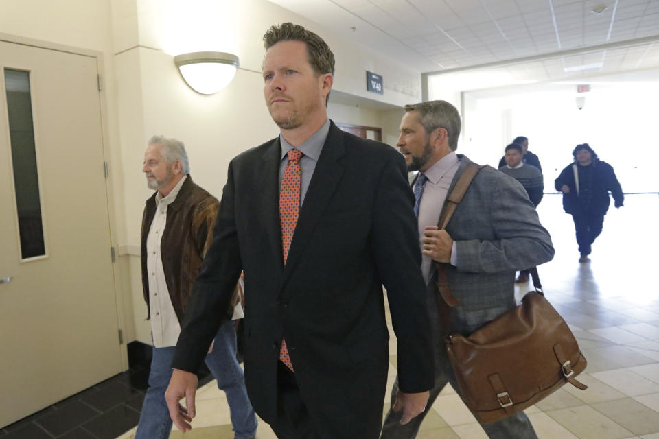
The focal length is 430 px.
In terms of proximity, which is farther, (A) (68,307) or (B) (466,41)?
(B) (466,41)

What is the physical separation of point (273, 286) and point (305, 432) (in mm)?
405

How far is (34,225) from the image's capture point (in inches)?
113

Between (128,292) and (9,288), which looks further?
(128,292)

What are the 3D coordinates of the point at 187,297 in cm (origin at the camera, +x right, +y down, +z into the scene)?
(-67, 36, 203)

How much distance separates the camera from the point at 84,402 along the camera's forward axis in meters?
3.02

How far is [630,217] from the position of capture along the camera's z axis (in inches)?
450

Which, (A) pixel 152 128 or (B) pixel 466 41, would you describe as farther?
(B) pixel 466 41

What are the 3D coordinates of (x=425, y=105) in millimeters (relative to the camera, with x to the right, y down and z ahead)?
(394, -471, 1787)

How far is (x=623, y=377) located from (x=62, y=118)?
4258 mm

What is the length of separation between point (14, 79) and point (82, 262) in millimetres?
1276

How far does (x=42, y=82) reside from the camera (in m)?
2.87

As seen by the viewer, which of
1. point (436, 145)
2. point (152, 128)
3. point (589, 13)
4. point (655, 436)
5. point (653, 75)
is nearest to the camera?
point (436, 145)

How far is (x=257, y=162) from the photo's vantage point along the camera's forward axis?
1.26 m

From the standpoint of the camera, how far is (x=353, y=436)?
3.68ft

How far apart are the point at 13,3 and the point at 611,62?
34.7 feet

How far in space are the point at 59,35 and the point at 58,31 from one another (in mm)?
22

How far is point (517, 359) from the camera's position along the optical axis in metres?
1.45

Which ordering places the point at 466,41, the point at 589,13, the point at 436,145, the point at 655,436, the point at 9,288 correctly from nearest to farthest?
the point at 436,145, the point at 655,436, the point at 9,288, the point at 589,13, the point at 466,41

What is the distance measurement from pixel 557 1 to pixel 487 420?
5311mm

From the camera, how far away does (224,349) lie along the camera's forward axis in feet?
7.18

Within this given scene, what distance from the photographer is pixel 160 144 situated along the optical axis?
7.22ft

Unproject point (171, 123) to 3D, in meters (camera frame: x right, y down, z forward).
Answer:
(-1.25, -0.76, 3.42)
